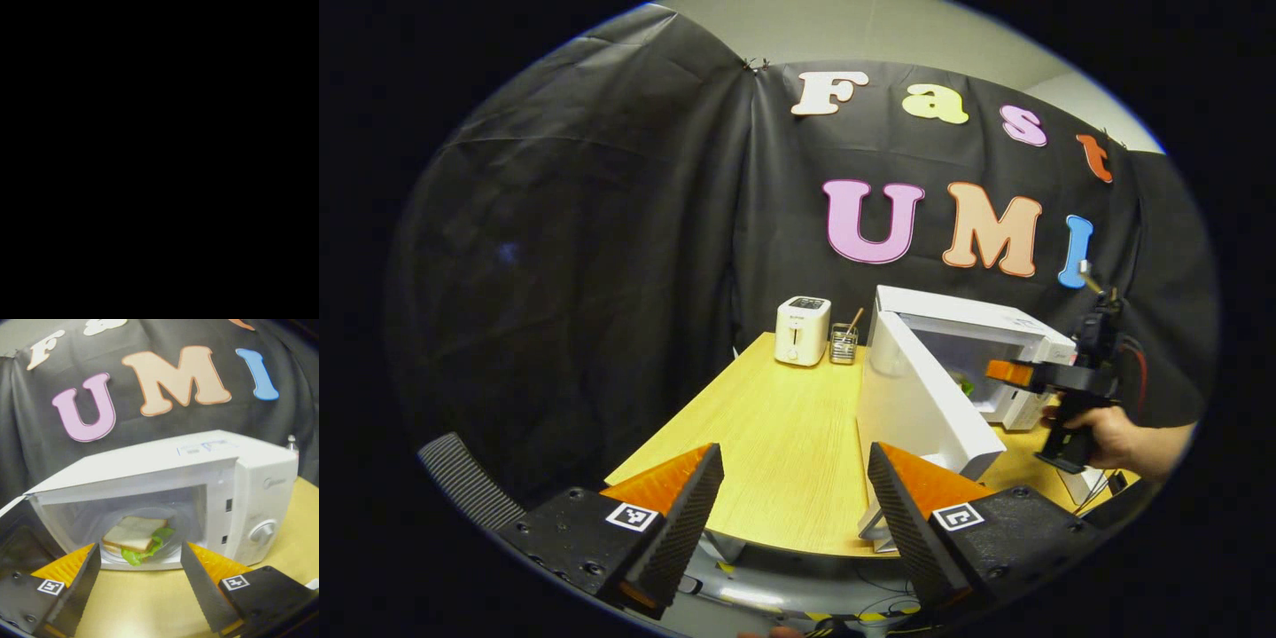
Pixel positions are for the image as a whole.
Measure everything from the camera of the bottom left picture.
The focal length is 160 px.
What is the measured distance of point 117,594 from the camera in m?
0.22

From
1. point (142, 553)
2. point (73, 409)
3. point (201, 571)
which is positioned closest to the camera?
point (201, 571)

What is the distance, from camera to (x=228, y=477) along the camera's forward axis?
0.18 metres

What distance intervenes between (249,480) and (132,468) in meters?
0.15

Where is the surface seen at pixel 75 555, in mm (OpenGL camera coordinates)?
(-68, -74, -103)

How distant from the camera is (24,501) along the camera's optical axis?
0.18m

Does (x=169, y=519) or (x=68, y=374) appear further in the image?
(x=68, y=374)

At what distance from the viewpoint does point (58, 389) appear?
1.528 feet

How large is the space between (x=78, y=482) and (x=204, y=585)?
0.19m

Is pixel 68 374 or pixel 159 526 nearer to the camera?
pixel 159 526

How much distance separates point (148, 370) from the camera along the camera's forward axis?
44.8 cm

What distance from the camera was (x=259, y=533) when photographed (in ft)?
0.59

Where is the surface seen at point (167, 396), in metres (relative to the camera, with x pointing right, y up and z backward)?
(0.041, 0.329, -0.493)

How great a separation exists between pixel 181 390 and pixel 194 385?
0.06 meters

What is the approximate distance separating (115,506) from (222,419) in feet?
1.67

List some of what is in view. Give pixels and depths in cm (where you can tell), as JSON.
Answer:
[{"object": "wooden table", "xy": [137, 604]}, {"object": "white microwave", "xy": [256, 485], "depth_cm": 15.7}, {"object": "sandwich", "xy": [135, 534], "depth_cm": 30.3}]

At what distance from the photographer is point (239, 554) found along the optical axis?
209 mm

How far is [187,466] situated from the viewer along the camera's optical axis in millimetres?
176
